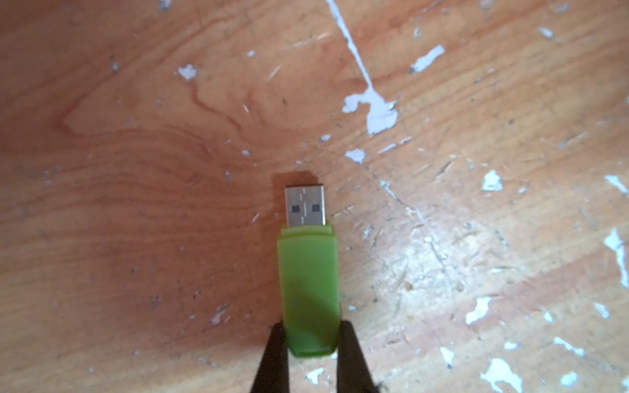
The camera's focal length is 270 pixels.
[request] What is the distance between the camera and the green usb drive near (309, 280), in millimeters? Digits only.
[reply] 88
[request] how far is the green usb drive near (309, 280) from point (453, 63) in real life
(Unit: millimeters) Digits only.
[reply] 75
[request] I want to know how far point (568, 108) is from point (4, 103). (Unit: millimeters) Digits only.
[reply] 165
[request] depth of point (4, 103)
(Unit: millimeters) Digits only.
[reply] 76
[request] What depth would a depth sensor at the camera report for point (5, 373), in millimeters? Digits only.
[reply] 97
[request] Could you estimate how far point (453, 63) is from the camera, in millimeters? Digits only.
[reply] 77
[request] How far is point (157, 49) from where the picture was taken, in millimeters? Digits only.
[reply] 74
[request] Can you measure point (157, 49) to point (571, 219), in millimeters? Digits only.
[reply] 137
